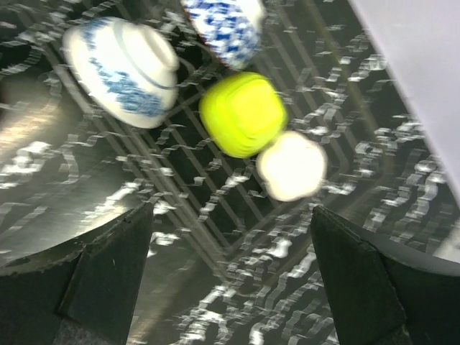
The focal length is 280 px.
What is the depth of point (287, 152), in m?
0.365
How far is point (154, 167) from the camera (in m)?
0.366
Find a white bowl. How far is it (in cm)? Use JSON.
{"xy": [123, 62], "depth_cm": 24.6}
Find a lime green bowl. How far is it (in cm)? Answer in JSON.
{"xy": [241, 109], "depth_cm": 33.0}
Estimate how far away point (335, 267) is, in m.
0.114
